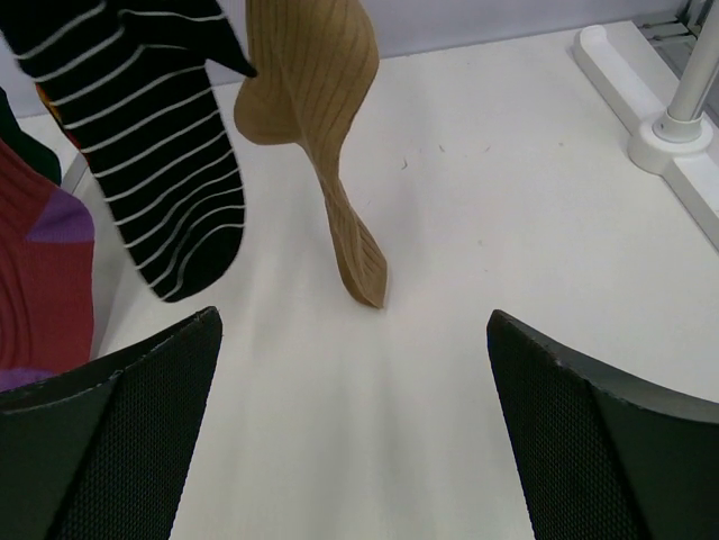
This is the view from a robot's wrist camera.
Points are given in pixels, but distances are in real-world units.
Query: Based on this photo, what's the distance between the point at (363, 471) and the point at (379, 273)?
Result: Close to 13.0 cm.
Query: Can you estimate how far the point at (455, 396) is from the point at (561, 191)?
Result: 20.7 cm or so.
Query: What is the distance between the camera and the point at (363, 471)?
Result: Estimated at 27.5 cm.
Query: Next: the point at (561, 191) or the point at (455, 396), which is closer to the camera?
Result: Going with the point at (455, 396).
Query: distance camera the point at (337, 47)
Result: Depth: 18.1 cm.
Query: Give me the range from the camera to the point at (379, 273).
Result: Around 31.5 cm.
